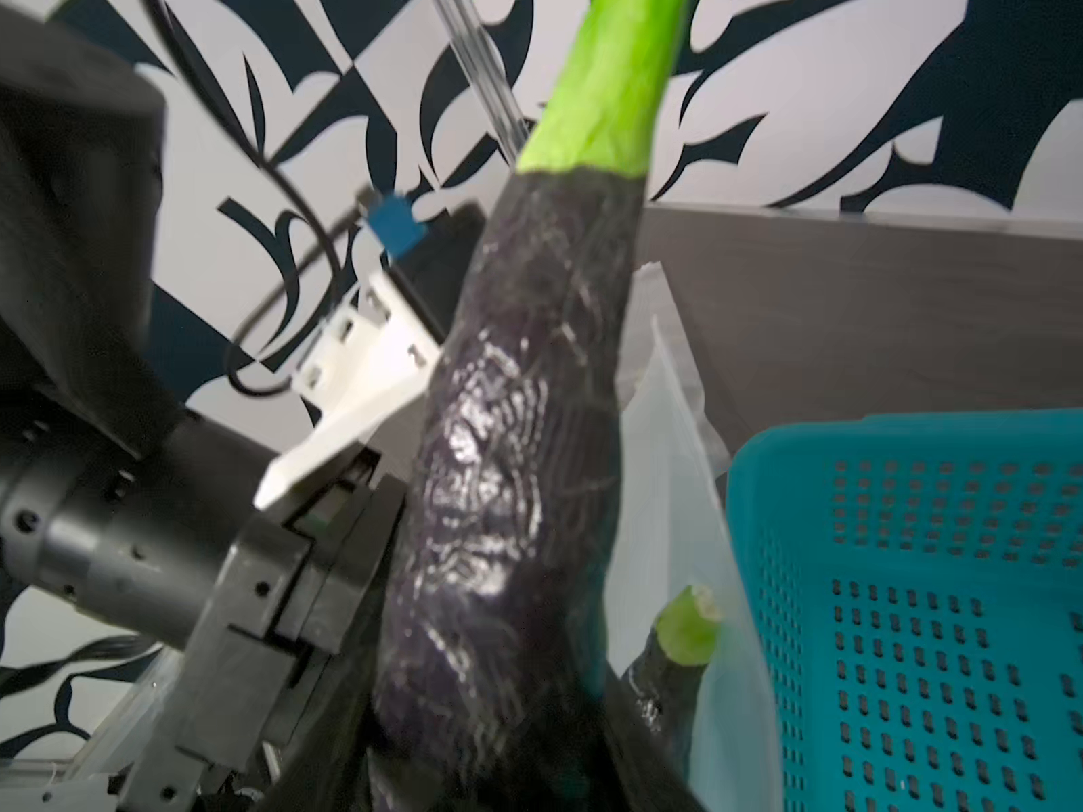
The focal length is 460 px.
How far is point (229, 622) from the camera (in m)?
0.091
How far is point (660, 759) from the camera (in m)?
0.068
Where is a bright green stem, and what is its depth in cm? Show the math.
Location: (595, 130)
Opposite edges: (561, 75), (661, 99)
Apparent size = sqrt((661 - 561)^2 + (99 - 75)^2) = 103 px
True size ≈ 1.5 cm
Distance = focal length * true size / apparent size = 460 * 1.5 / 103 = 6.7 cm
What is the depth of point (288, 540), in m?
0.098
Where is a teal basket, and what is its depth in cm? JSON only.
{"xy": [951, 551], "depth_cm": 25.8}
